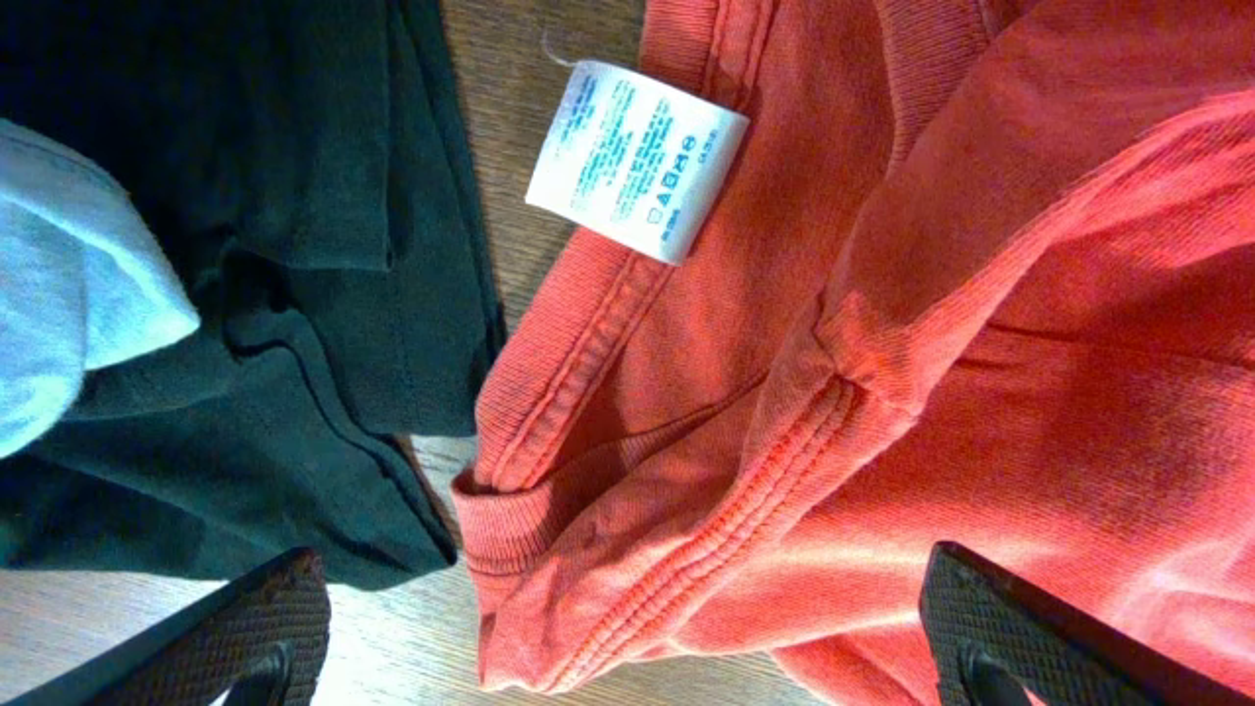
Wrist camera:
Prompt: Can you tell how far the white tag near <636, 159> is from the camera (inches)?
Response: 5.1

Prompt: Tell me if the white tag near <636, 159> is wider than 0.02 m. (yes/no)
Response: Yes.

